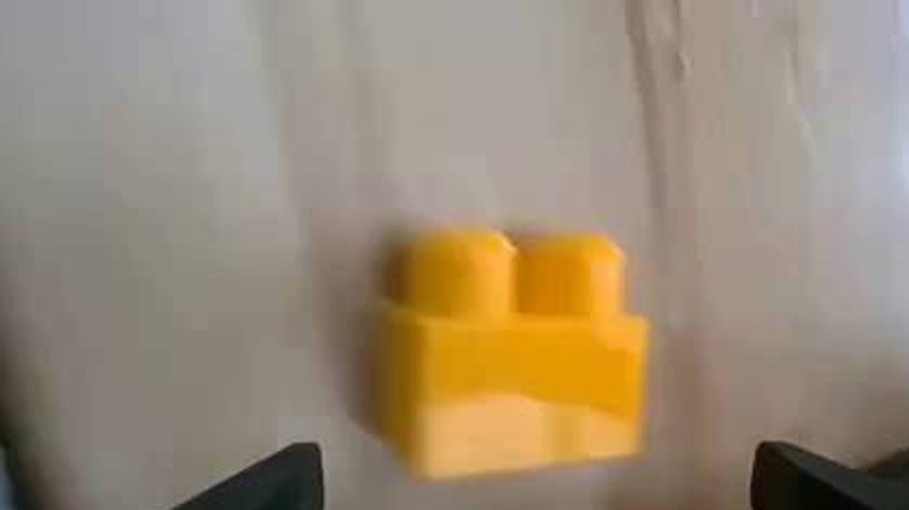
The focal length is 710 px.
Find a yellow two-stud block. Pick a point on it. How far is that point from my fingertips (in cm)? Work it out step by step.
Where the fingertips would meet: at (550, 477), depth ≈ 10.9 cm
Yellow two-stud block: at (513, 341), depth ≈ 17.6 cm
Ahead = object depth − fingertip depth = 17.6 − 10.9 = 6.7 cm
Right of the fingertips ≈ -0.3 cm
Down from the fingertips ≈ -2.2 cm
Straight-line distance = √(ahead² + right² + down²) = √(6.7² + (-0.3)² + (-2.2)²) = 7.1 cm
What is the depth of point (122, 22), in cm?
15.3
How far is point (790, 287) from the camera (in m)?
0.249
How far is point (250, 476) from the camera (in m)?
0.088
